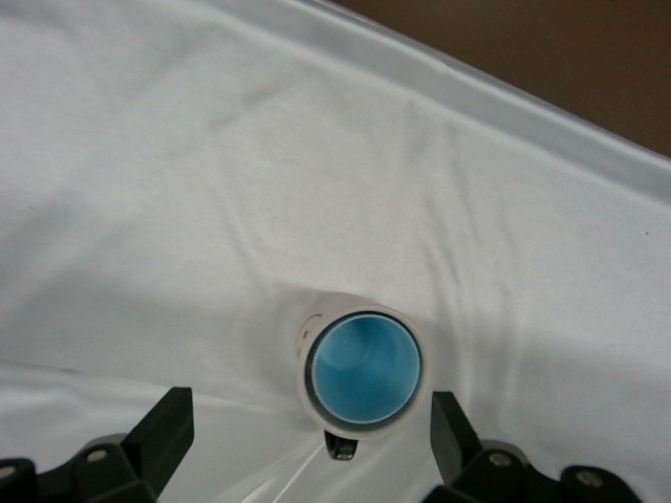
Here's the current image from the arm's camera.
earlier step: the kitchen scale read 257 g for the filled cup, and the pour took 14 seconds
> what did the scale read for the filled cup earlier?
257 g
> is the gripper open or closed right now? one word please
open
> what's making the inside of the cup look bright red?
the inside of the cup is actually blue, not red.
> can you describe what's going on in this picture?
a cup with a pale rim sits on a wrinkled white cloth, seen from above. black gripper parts show along the bottom edge, and there's a plain brown area in the top right corner.
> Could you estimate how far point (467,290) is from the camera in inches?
about 14.9 inches
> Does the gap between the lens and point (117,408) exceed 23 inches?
nope
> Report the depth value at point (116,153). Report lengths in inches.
about 12.7 inches
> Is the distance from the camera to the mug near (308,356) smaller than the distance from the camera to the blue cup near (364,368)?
yep
